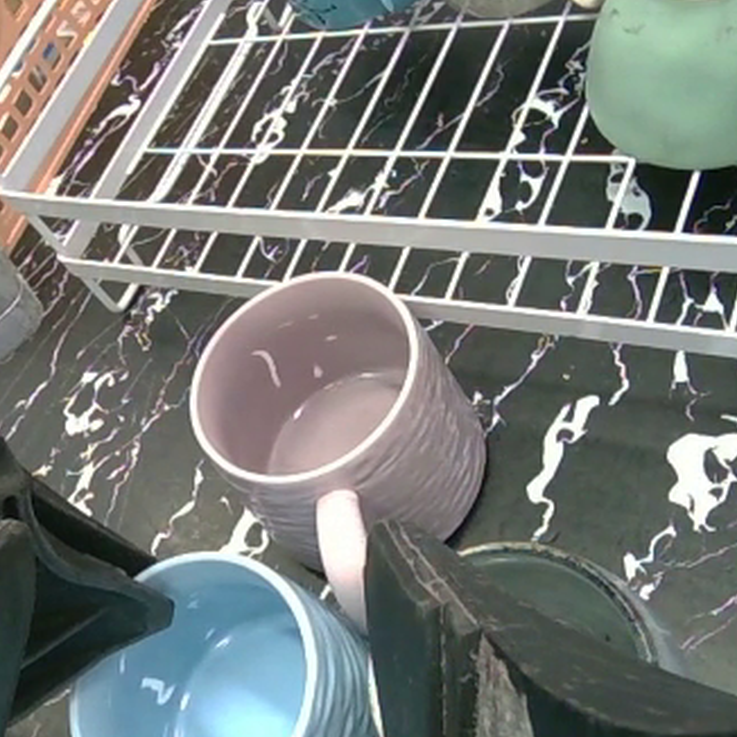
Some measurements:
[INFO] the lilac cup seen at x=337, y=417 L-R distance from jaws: 5.2cm to the right
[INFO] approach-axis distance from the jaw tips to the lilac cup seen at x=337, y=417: 18.3cm
